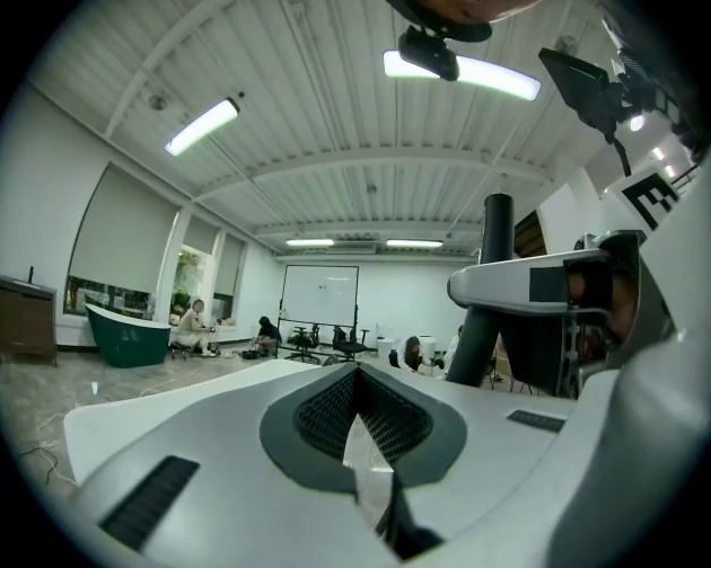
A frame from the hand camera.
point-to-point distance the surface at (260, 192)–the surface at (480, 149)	2.93 metres.
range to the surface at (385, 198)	2.56 metres.
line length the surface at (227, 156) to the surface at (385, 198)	2.29 metres.
